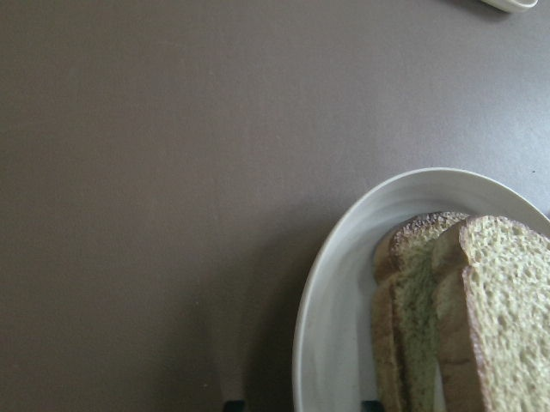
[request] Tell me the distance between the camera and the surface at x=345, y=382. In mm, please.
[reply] 173
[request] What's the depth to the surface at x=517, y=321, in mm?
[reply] 161
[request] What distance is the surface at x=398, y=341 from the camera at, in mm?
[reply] 170
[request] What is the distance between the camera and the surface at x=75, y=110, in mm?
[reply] 170
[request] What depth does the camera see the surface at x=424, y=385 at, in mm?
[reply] 161
